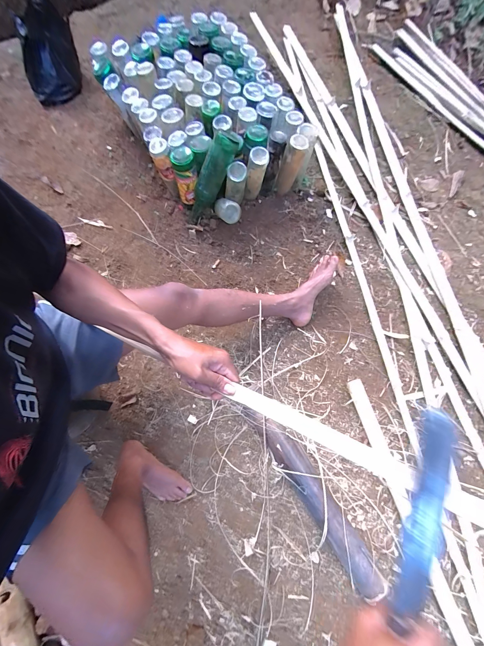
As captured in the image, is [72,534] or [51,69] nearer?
[72,534]

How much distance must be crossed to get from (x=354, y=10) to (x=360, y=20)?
0.191 meters

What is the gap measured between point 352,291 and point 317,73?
1.081m

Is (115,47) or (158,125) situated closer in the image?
(158,125)

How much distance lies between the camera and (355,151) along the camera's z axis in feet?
3.887

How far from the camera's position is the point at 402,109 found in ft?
4.140

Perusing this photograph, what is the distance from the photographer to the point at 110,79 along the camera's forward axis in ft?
3.185

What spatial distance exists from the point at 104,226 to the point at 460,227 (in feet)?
4.373

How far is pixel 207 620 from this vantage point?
2.066 ft

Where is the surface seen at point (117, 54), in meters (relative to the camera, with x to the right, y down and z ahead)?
(-0.438, -0.913, 1.022)

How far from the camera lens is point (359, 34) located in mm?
1494

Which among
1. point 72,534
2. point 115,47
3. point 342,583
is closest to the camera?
point 72,534

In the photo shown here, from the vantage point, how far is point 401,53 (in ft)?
4.672

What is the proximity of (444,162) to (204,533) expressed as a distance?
1.620m

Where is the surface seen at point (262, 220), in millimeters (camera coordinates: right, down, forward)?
(68, -350, 1007)

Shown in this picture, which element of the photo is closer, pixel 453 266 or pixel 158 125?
pixel 158 125

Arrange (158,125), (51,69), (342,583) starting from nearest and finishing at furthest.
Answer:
1. (342,583)
2. (158,125)
3. (51,69)

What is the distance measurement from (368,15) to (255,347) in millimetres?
1796

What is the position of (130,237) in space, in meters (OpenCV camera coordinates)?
(-0.416, -0.301, 1.004)

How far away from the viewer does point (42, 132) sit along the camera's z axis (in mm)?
1172

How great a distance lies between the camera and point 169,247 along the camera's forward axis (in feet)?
3.188

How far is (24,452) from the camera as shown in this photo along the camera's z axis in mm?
233

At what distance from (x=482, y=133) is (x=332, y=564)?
1.738 m
